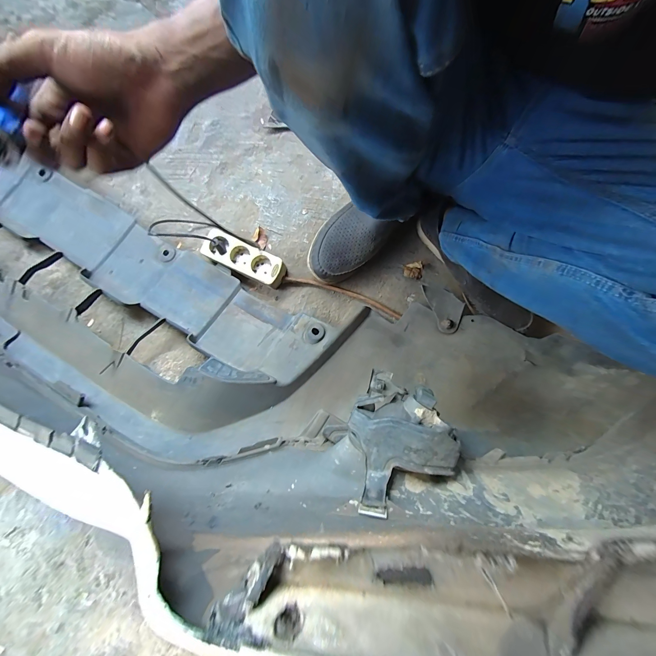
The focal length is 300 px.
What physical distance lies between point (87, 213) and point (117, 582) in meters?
0.644

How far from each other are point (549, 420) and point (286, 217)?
22.15 inches

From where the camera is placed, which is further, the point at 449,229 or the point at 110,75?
the point at 449,229

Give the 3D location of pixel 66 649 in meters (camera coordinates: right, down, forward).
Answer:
(-0.381, 0.469, 0.437)

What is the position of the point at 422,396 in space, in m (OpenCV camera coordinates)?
(0.111, 0.081, 0.354)

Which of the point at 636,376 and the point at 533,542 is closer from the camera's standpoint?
the point at 533,542

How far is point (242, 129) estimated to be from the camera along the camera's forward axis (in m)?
0.627

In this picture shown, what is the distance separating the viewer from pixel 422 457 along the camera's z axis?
32.7 cm

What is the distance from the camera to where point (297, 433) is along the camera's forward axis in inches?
19.60

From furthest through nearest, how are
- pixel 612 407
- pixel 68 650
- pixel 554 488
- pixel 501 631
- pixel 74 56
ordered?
pixel 68 650 → pixel 612 407 → pixel 554 488 → pixel 74 56 → pixel 501 631

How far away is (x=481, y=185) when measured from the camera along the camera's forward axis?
1.332 ft

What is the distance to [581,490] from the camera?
30.4 centimetres

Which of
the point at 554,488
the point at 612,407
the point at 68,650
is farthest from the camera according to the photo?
the point at 68,650

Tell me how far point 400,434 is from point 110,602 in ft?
1.705

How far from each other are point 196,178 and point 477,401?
0.677 metres

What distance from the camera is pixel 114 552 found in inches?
18.26

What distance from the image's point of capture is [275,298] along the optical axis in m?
0.578

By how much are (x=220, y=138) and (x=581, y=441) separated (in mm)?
808

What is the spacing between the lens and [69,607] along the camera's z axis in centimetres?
44.7

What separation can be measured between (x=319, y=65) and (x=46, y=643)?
776 mm

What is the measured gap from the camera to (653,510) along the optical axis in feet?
0.842

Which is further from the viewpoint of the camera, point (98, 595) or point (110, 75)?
point (98, 595)

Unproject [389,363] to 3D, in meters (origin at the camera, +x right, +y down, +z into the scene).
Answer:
(0.109, 0.063, 0.536)
